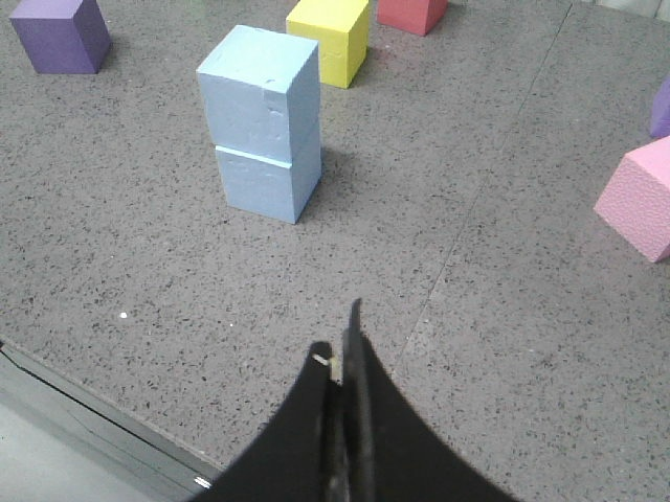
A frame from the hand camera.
Q: How far back from point x=321, y=485 is point x=264, y=402 along the optical axis, in centimeters? No need to be exact.
A: 25 cm.
Q: Give me the range from the camera to point x=451, y=400. [centimeters] No need to be exact.
A: 31 cm.
Q: How far from the camera would you say point x=105, y=333 is, in centimeters? No need to be exact.
A: 34 cm.
Q: Quick one: depth of point x=592, y=316, in centimeters? No need to be exact.
A: 35 cm.
Q: I want to know how far point x=53, y=140 is from the camera. [centimeters] No need to be exact.
A: 46 cm.
Q: Point x=76, y=123 is how far from the camera, in centimeters? No need to be exact.
A: 47 cm.
Q: dist point x=76, y=123 to point x=105, y=333, in centimeters? No need to be exact.
A: 23 cm.
